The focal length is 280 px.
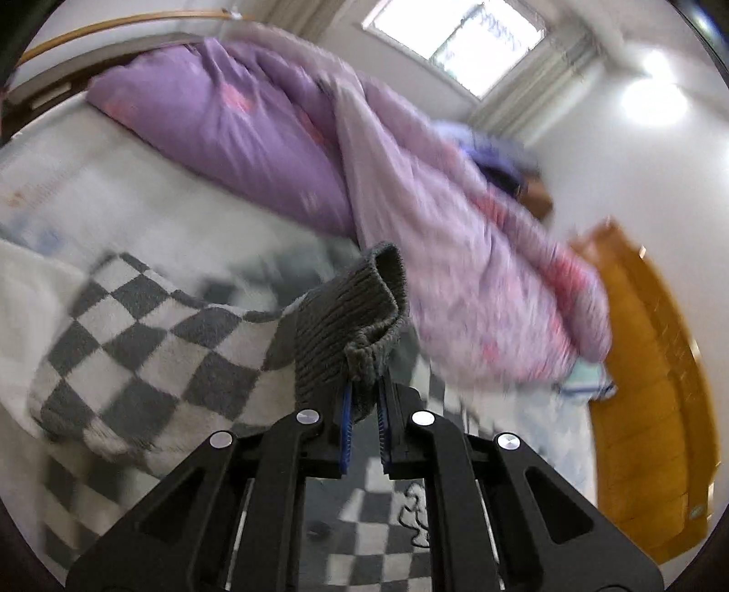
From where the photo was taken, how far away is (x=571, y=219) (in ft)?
4.066

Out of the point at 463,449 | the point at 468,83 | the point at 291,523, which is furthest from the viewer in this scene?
the point at 468,83

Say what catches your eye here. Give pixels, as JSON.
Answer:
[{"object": "purple quilt", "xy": [255, 137]}, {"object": "bed", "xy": [137, 205]}, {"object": "checked sweater", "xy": [151, 346]}]

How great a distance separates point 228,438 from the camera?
6.5 cm

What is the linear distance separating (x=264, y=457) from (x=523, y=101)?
249.1 cm

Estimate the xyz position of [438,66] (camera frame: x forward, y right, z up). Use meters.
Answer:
(1.563, 0.593, 1.738)

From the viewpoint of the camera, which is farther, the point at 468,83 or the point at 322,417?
the point at 468,83

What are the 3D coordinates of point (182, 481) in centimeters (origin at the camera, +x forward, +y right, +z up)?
(4.7, -4.5, -4.7)

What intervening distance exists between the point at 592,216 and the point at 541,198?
13.29 inches

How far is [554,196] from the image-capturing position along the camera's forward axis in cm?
143.4

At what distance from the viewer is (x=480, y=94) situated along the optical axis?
1711mm

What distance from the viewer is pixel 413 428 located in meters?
0.073

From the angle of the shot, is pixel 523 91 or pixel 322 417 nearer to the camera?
pixel 322 417

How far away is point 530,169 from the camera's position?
1405mm

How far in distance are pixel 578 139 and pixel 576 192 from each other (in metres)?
0.561

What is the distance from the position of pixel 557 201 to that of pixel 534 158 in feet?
1.164

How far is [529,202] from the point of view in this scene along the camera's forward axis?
1.329 meters

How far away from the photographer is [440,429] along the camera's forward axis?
0.232 ft
